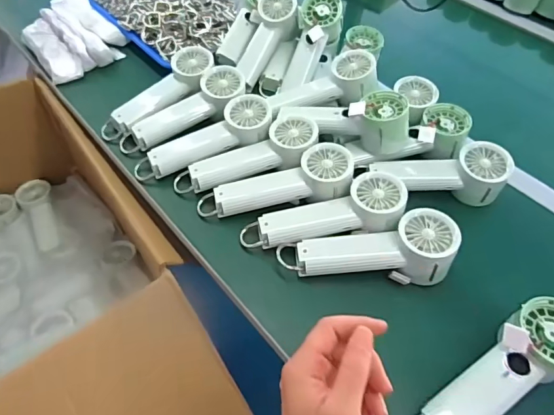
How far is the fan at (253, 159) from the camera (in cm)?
55.3
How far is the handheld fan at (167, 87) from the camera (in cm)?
62.3
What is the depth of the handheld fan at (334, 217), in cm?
49.7
